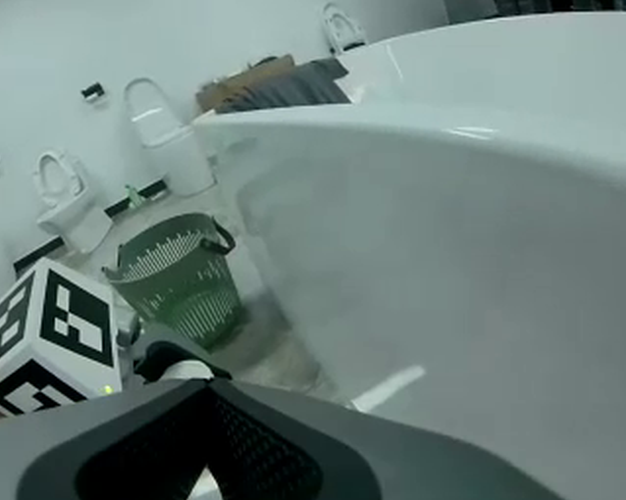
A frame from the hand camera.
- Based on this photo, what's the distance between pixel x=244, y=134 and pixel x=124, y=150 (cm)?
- Around 245.1 cm.
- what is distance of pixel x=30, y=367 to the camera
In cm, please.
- Pixel x=30, y=367 sits about 9.2 cm away.
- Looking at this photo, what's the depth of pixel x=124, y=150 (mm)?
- Estimated at 2118 mm.
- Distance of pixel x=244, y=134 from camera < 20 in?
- yes
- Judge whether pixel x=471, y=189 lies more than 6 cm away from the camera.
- yes
